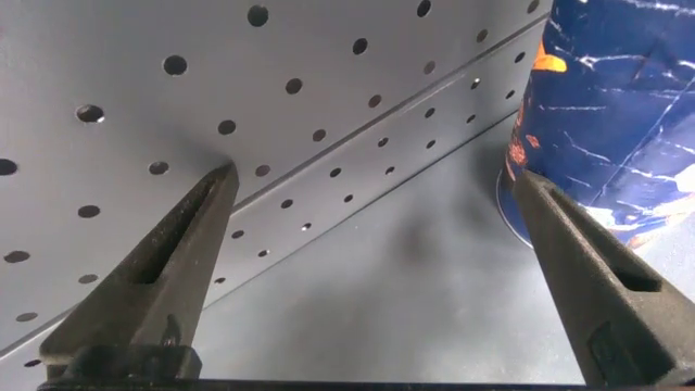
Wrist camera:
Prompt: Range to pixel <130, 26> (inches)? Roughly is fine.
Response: Its depth is about 3 inches.

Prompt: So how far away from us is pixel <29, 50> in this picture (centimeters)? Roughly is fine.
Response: 7 centimeters or so.

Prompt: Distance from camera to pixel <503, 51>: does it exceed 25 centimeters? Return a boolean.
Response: False

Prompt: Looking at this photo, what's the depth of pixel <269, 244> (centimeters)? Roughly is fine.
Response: 17 centimeters or so.

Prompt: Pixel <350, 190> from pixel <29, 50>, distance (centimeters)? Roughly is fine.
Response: Close to 12 centimeters.

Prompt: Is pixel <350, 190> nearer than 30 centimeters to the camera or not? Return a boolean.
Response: True

